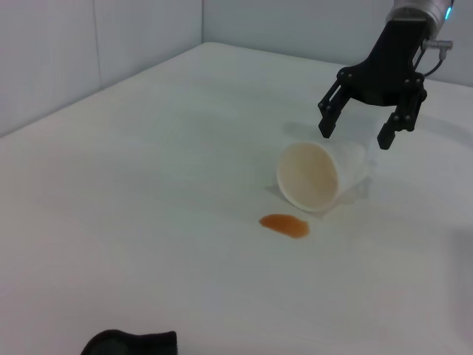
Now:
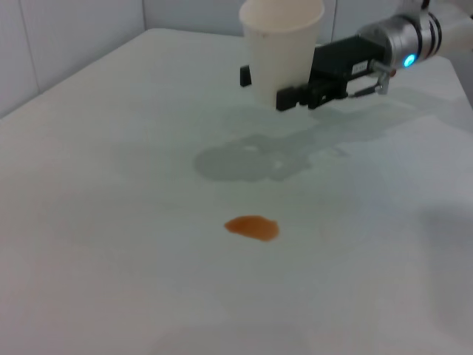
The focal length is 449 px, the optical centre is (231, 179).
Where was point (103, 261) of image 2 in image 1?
[145, 237]
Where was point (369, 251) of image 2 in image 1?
[394, 259]
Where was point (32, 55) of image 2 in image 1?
[99, 54]
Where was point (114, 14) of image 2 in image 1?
[176, 25]
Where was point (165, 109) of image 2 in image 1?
[214, 113]
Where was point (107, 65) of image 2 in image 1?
[164, 70]
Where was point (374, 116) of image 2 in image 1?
[414, 139]
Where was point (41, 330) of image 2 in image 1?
[86, 286]
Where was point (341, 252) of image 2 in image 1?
[367, 257]
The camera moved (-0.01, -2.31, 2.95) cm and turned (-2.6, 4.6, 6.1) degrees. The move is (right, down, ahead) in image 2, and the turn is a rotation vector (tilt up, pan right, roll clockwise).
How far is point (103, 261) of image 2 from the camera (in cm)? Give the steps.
Same point in image 1: (145, 237)
Lens distortion: small
Corrected for the turn = (145, 237) rotated by (2.6, -4.6, -6.1) degrees = (113, 228)
Shift in y = 228 - 261 = -33 px
Pixels from centre = 228 - 179 = 49 px
Depth = (focal length × move down - pixels from centre × move ahead) / shift = (449 × (-2.31) - 49 × 2.95) / (-33) = (-1037.19 - 144.55) / (-33) = -1181.74 / (-33) = 35.8 cm
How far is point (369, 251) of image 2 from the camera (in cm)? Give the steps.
Same point in image 1: (394, 259)
Lens distortion: small
Corrected for the turn = (394, 259) rotated by (2.6, -4.6, -6.1) degrees = (360, 221)
Shift in y = 221 - 251 = -30 px
Pixels from centre = 221 - 179 = 42 px
Depth = (focal length × move down - pixels from centre × move ahead) / shift = (449 × (-2.31) - 42 × 2.95) / (-30) = (-1037.19 - 123.9) / (-30) = -1161.09 / (-30) = 38.7 cm
